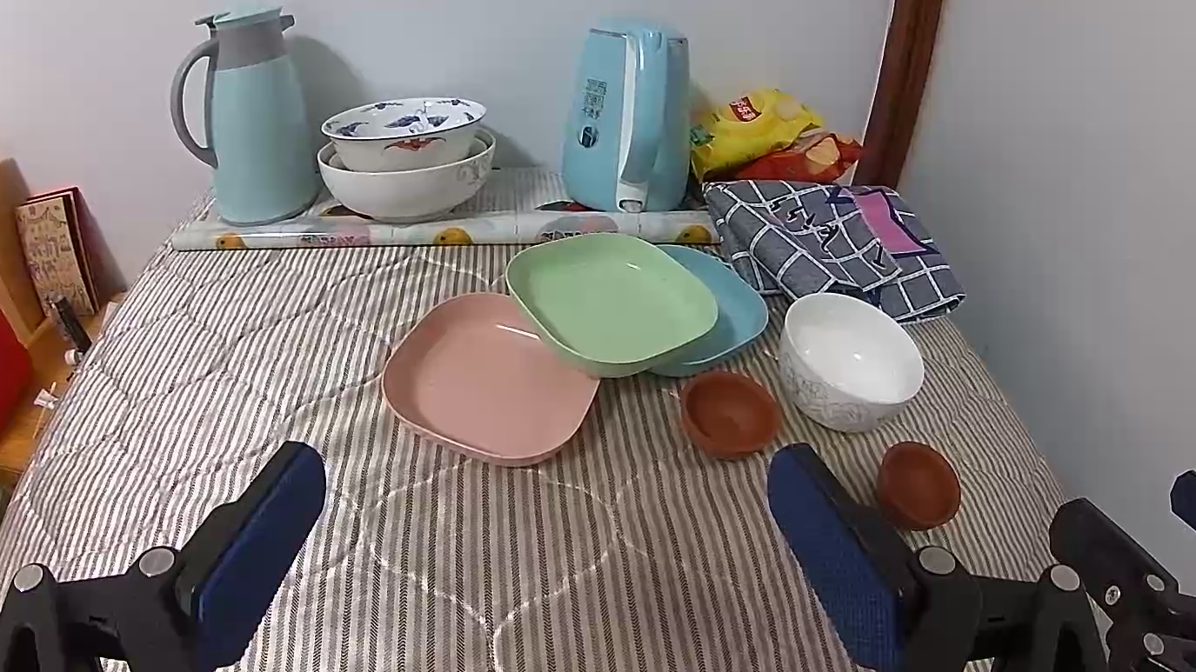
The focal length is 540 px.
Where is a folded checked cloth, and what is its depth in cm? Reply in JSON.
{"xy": [831, 243], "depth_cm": 49.8}
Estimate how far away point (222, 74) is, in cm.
45.1
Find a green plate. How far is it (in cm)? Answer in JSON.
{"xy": [614, 304], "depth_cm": 41.6}
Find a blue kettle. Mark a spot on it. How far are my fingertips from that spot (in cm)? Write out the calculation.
Where the fingertips would meet: pixel (547, 435), depth ≈ 13.1 cm
Blue kettle: pixel (631, 117), depth ≈ 50.2 cm
Ahead = object depth - fingertip depth = 50.2 - 13.1 = 37.1 cm
Right of the fingertips ≈ 8.2 cm
Down from the fingertips ≈ -20.9 cm
Total distance = √(ahead² + right² + down²) = √(37.1² + 8.2² + (-20.9)²) = 43.4 cm
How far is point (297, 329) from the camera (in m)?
0.424
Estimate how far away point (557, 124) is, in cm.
66.8
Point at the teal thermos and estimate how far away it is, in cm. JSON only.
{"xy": [253, 117], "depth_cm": 48.2}
